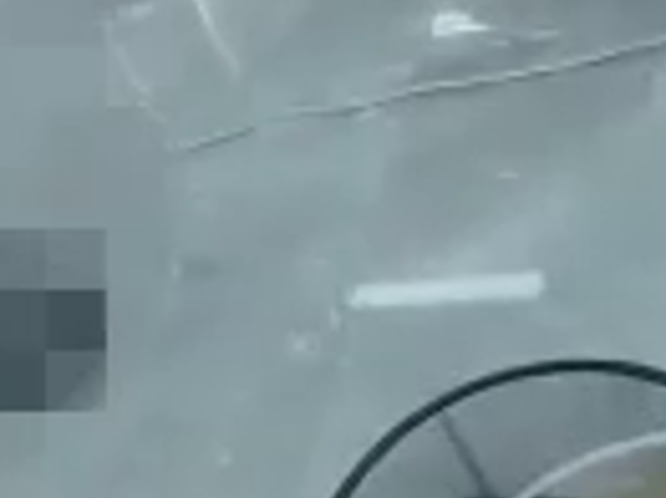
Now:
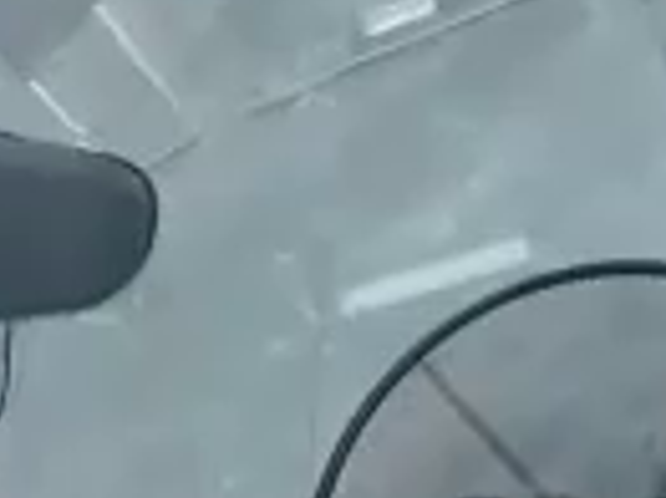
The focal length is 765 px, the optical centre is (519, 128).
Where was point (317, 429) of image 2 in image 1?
[317, 432]
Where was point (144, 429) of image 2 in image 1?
[155, 393]
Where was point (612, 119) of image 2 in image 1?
[651, 202]
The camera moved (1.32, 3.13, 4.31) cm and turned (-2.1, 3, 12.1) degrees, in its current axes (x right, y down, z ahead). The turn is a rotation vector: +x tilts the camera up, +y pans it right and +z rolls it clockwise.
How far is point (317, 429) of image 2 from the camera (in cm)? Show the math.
In image 1: (317, 432)
Lens distortion: too large to triangulate
Depth by eye ≈ 62.6 cm
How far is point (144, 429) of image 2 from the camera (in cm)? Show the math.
In image 1: (155, 393)
Lens distortion: too large to triangulate
Depth by eye ≈ 68.6 cm
